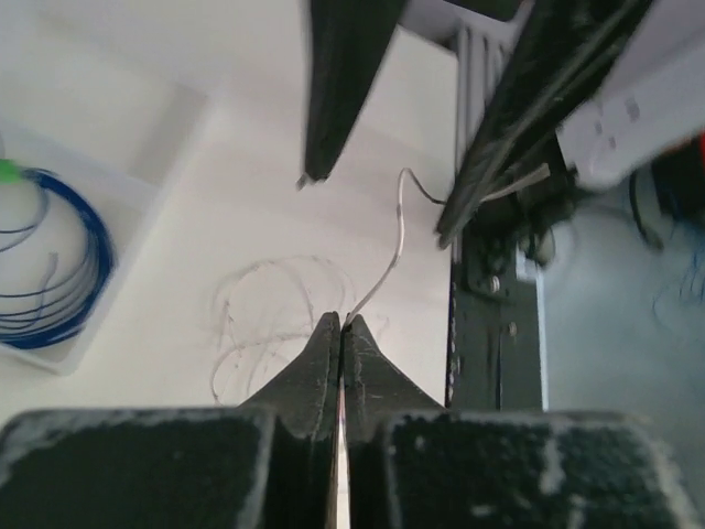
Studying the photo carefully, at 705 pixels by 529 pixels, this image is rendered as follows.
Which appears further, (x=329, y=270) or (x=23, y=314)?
(x=329, y=270)

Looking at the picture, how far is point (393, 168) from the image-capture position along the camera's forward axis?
1.779 ft

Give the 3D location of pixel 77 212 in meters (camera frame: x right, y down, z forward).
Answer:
(-0.220, -0.042, 0.374)

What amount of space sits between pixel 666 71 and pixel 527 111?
325mm

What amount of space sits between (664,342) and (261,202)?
22.46 inches

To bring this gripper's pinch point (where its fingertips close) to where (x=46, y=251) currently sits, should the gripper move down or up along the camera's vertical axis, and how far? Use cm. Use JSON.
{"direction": "up", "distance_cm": 2.8}

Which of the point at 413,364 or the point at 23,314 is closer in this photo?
the point at 23,314

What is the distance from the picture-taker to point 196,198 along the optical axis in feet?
1.403

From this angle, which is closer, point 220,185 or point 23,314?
point 23,314

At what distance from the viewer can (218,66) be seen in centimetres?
48.5

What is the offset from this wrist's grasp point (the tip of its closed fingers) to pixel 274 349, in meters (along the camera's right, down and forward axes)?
(-0.065, 0.056, 0.263)

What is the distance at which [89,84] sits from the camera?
1.377 ft

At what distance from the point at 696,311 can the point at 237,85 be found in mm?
709

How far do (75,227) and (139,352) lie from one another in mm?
112

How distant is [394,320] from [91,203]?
29.2 cm

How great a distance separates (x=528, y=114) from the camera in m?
0.122

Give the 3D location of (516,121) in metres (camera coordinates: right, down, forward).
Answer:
(0.042, -0.037, 0.122)

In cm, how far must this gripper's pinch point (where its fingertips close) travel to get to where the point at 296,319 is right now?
28.7

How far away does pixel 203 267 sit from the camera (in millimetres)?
410

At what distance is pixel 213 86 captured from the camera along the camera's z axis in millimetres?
474

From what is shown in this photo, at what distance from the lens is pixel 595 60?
0.442 ft

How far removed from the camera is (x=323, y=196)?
19.20 inches

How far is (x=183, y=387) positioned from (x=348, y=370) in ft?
1.034

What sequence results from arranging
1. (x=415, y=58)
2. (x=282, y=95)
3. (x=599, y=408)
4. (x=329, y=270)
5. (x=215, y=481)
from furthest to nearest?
(x=415, y=58)
(x=599, y=408)
(x=282, y=95)
(x=329, y=270)
(x=215, y=481)

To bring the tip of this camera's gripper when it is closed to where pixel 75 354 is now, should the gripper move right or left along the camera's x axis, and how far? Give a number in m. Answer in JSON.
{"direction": "left", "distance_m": 0.202}

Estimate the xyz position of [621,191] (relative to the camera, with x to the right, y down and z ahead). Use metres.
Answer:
(0.409, -0.111, 0.718)

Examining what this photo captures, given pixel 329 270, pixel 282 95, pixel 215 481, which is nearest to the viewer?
pixel 215 481
